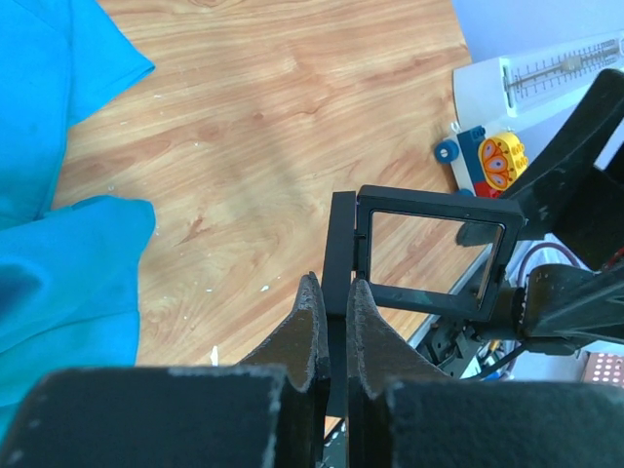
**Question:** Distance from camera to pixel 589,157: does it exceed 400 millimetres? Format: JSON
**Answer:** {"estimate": false}

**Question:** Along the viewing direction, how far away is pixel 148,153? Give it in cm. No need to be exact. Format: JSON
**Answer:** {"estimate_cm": 29}

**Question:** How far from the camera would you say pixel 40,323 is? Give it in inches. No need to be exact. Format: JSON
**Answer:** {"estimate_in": 9}

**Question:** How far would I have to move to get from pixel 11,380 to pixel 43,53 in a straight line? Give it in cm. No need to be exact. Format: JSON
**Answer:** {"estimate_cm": 17}

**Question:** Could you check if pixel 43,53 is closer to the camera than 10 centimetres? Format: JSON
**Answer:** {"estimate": false}

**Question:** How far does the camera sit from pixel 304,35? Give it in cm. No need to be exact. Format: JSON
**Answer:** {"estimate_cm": 40}

